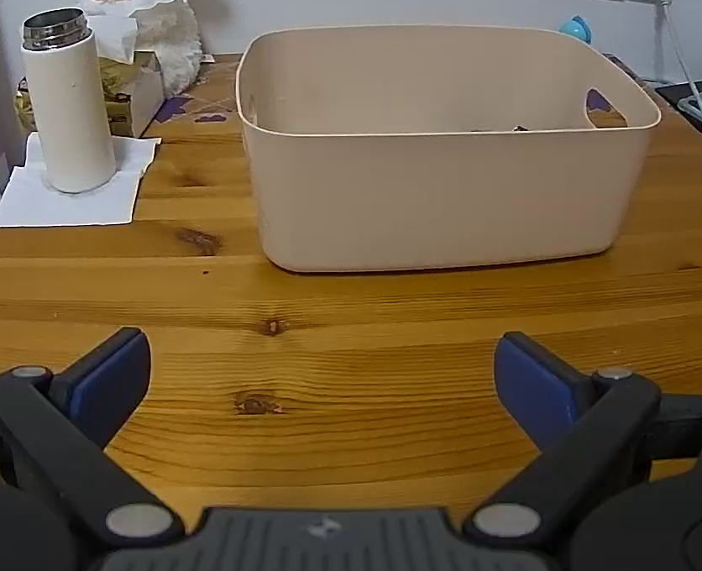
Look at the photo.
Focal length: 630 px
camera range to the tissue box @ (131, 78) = 56.7 cm
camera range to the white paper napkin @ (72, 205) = 49.9 cm
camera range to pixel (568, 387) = 11.1 cm
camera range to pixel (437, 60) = 53.3 cm
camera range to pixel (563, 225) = 42.5 cm
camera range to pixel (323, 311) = 41.9 cm
